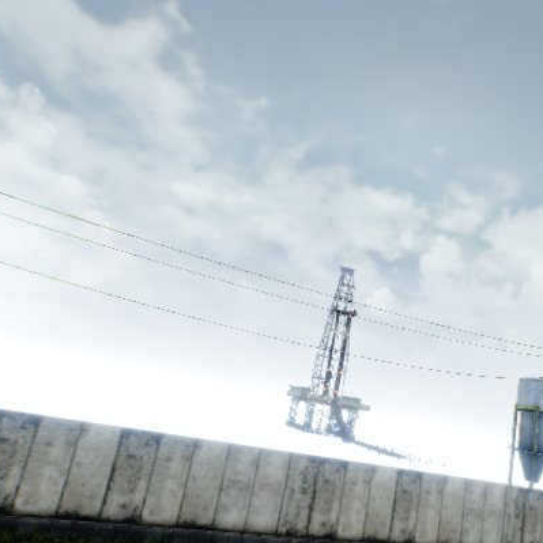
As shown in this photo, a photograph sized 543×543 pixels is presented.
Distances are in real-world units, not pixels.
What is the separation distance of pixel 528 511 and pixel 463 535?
4.01m

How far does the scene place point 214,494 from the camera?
15.2 m

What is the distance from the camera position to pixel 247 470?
15680 millimetres

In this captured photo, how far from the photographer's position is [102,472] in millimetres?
14487

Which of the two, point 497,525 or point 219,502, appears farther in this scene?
point 497,525

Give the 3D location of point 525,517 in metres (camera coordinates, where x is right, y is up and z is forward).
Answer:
(12.18, -11.92, 18.53)

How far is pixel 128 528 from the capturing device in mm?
14277

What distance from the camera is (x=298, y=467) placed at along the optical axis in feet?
53.1

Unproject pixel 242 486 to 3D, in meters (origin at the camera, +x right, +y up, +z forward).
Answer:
(-0.95, -8.03, 15.53)

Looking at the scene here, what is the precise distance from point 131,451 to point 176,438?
1.46m

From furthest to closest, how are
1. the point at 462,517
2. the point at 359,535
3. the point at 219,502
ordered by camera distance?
the point at 462,517, the point at 359,535, the point at 219,502

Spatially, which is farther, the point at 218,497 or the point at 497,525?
the point at 497,525

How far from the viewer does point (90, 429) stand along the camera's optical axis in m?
14.7

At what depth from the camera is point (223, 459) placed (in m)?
15.6

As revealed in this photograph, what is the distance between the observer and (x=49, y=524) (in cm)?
1377

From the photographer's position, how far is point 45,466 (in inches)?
556

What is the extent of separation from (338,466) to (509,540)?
31.7 ft

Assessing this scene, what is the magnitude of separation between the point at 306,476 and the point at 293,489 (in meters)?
0.68

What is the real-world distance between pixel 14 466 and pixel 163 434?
435cm

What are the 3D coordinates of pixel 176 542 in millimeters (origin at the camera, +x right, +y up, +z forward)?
(-3140, -9362, 14534)

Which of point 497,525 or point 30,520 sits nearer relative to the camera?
point 30,520

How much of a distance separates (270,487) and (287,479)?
2.39ft

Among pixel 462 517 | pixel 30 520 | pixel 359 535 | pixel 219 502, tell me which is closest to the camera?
pixel 30 520
